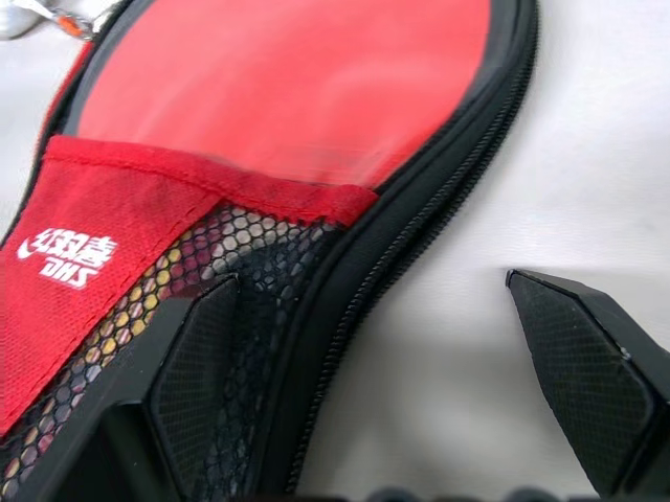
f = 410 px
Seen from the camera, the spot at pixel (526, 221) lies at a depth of 10.9 cm.
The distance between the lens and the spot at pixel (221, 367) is 8.7 cm.
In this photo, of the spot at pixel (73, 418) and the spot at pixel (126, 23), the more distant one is the spot at pixel (126, 23).
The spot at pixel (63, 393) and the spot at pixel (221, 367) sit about 4.4 cm from each other.
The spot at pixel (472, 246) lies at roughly 10.9 cm from the camera.
